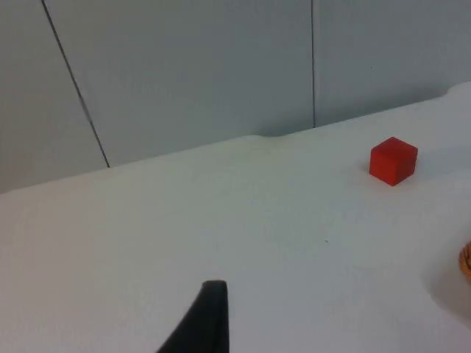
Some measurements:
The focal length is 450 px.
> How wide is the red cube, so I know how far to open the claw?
7.5 cm
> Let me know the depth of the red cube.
67.2 cm
